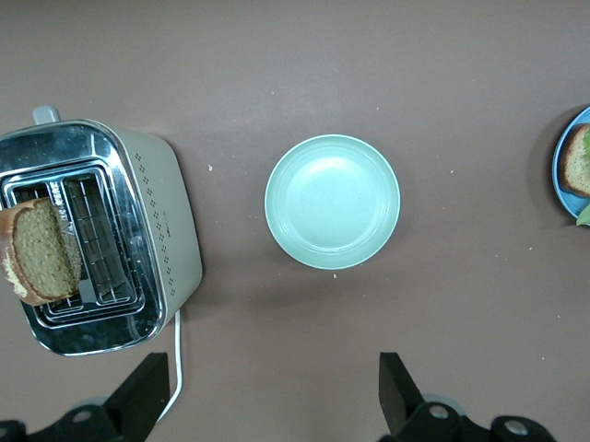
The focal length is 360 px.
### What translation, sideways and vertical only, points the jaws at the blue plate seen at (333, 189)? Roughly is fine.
Right by 6 centimeters; up by 8 centimeters.

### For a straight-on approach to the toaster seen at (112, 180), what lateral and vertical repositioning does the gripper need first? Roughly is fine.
Left by 18 centimeters; up by 9 centimeters.

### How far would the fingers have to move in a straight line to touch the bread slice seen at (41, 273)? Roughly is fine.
30 centimeters.

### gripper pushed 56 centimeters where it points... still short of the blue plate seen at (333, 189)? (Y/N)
N.

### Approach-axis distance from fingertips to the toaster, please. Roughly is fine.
20 centimeters.

